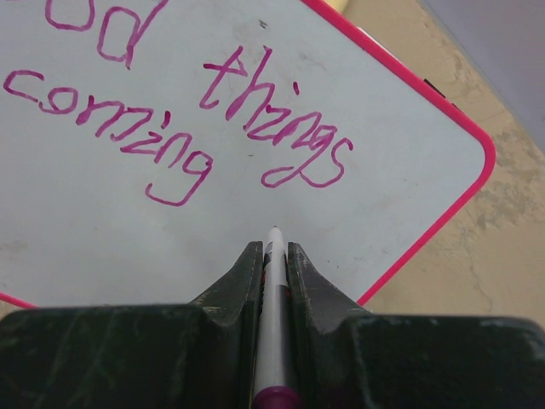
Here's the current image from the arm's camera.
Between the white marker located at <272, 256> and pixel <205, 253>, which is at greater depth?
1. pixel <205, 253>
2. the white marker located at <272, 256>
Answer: 1
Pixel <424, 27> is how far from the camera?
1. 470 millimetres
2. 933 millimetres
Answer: 1
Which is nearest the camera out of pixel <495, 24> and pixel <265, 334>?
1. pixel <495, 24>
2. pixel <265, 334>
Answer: 2
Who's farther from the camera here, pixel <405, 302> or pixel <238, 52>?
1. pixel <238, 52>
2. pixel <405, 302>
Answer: 2
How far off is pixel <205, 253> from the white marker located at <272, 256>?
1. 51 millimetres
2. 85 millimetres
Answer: 2
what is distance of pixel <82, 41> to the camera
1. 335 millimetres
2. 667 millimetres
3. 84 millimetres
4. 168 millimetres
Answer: 4
